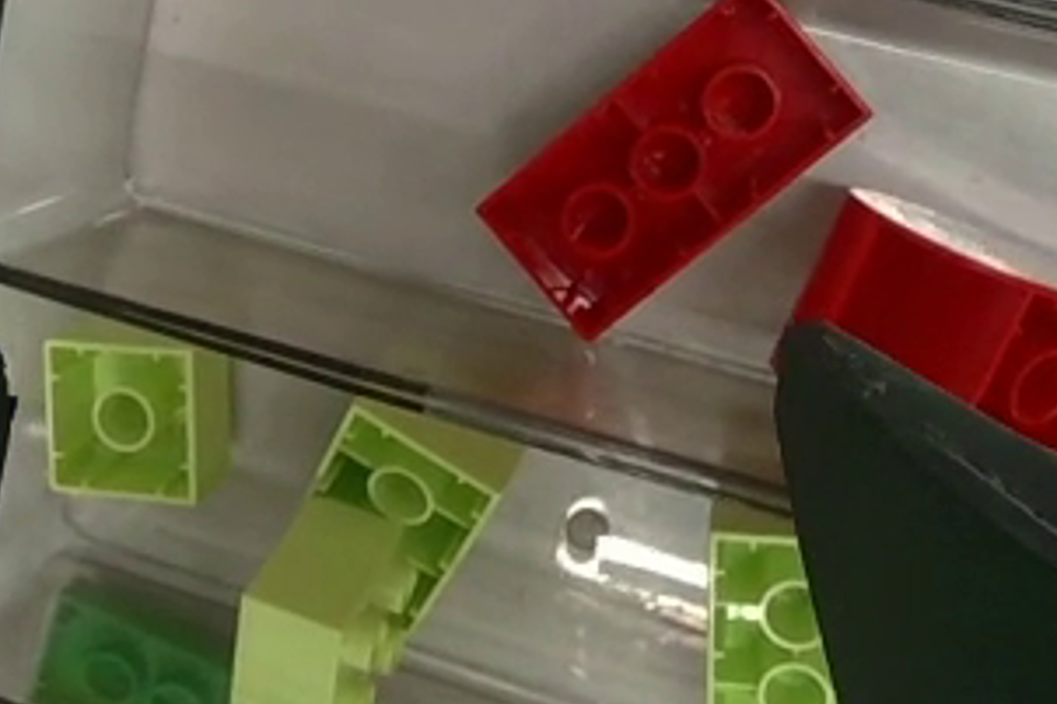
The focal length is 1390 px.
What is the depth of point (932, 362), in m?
0.211
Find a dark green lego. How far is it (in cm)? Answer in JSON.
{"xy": [131, 670], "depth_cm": 26.5}
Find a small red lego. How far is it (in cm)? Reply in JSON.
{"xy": [736, 103], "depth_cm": 23.9}
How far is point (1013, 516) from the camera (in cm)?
9.1
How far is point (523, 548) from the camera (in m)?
0.282
